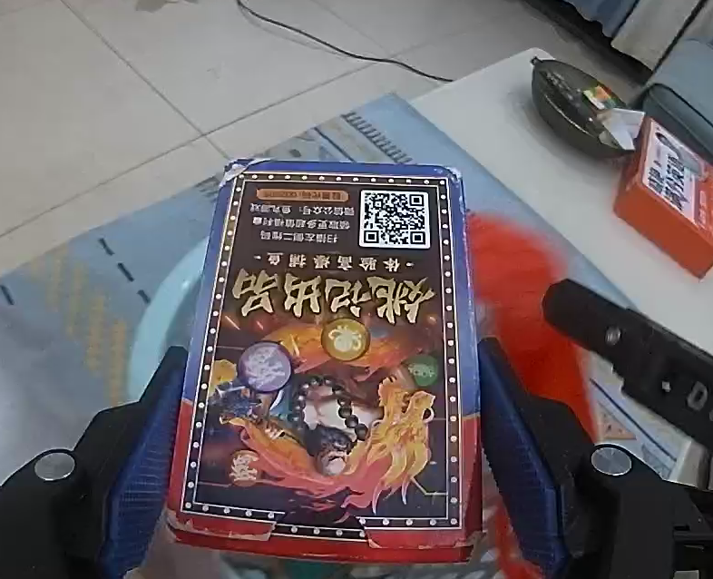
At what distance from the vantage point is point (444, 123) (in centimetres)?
86.4

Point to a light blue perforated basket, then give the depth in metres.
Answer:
(173,304), 0.268 metres

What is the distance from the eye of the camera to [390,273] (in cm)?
11.6

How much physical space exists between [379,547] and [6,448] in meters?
0.109

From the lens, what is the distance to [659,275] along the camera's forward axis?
835 mm

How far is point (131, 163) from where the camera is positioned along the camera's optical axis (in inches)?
44.00

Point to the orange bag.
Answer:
[517,277]

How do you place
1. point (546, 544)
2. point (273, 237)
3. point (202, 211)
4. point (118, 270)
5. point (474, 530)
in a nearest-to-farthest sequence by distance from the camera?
point (546, 544), point (474, 530), point (273, 237), point (118, 270), point (202, 211)

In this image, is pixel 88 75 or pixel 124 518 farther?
pixel 88 75

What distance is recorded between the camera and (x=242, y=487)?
0.314 feet

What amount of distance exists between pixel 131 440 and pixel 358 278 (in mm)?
56

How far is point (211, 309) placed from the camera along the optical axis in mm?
112

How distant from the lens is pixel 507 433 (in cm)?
9.3

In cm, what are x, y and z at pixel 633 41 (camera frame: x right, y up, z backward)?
(123.7, 104.6, -206.0)

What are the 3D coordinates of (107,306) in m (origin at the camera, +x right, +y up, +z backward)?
(-0.246, -0.022, -0.517)

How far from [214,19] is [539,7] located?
1.678 meters

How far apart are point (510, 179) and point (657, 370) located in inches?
29.60

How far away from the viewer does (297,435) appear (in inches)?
3.94

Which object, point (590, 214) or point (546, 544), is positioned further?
point (590, 214)
